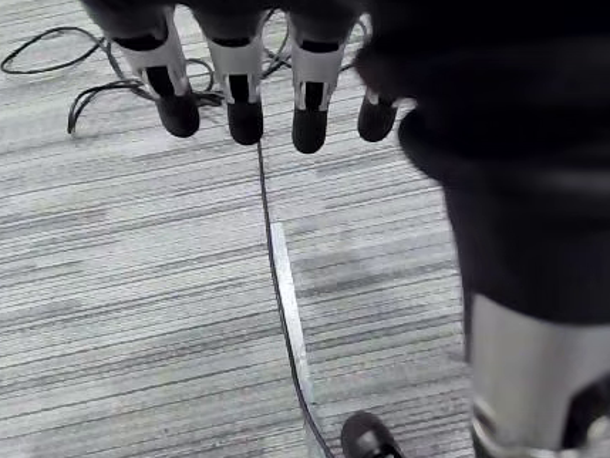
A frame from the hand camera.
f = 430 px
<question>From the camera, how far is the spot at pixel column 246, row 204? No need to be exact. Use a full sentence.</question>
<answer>In camera coordinates, the spot at pixel column 246, row 204 has a depth of 64 cm.</answer>
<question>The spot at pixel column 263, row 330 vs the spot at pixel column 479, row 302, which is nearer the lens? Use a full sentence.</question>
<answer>Of the spot at pixel column 479, row 302 and the spot at pixel column 263, row 330, the one nearer the lens is the spot at pixel column 479, row 302.</answer>
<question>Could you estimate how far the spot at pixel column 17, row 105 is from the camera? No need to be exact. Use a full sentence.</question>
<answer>The depth at the spot at pixel column 17, row 105 is 74 cm.</answer>
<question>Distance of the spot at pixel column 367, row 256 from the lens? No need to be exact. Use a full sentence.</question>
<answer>The camera sees the spot at pixel column 367, row 256 at a depth of 59 cm.</answer>
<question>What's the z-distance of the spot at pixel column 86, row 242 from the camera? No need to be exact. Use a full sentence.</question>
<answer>Along the camera's viewing axis, the spot at pixel column 86, row 242 is 63 cm out.</answer>
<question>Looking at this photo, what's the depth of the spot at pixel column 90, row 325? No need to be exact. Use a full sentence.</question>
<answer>Along the camera's viewing axis, the spot at pixel column 90, row 325 is 58 cm out.</answer>
